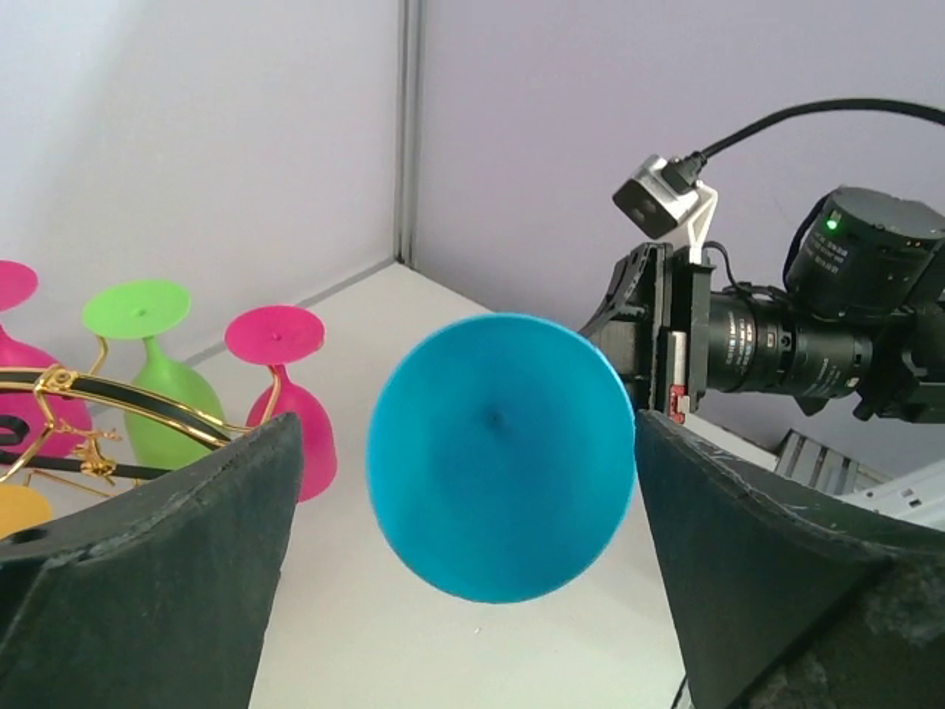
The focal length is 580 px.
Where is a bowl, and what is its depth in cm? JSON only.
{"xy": [501, 457], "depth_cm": 19.2}
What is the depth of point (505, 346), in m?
0.178
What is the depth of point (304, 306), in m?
0.934
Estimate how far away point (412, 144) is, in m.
0.962
